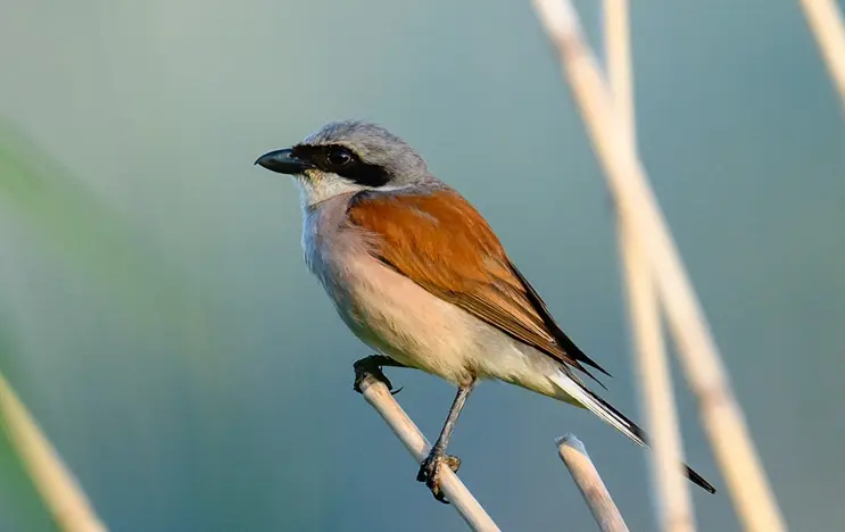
[INFO] the bird grasp width (millimeters): 58
[INFO] the bird longest visible dimension (millimeters): 165
[INFO] viewer distance to the bird (millimeters): 489
